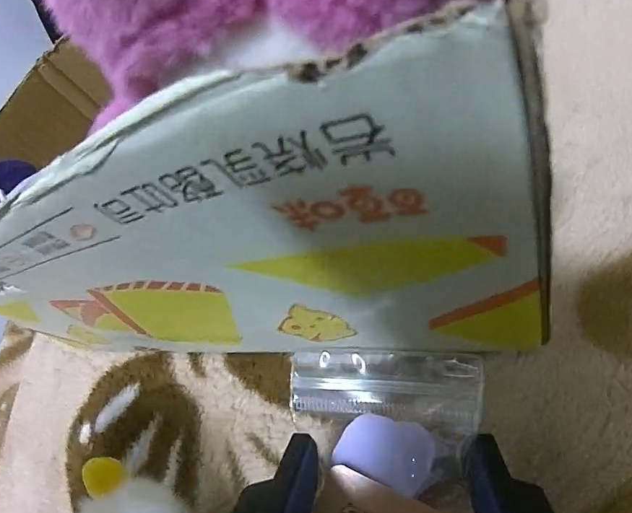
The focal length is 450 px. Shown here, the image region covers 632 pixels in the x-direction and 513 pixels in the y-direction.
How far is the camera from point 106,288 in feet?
0.316

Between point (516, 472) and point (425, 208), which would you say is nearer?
point (425, 208)

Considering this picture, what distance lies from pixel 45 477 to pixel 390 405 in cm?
21.2

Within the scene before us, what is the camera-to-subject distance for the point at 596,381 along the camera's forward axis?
0.096 meters

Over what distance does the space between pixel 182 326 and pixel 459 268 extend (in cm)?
7.8

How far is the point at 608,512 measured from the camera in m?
0.078

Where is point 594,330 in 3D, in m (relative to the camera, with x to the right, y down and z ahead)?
(0.076, 0.018, 0.104)

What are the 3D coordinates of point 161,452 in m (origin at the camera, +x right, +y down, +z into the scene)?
(-0.065, 0.075, 0.158)

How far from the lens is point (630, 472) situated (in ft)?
0.263

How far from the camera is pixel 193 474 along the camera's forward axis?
147 millimetres

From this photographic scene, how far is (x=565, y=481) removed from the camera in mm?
88

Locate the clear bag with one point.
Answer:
[387,431]

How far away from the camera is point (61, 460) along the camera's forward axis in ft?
0.630

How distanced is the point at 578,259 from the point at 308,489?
10.0 cm

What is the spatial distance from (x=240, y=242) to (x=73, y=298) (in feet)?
0.223

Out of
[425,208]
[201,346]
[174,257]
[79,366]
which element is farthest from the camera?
[79,366]

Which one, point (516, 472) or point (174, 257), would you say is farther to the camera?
point (516, 472)

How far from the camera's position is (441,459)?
99 millimetres
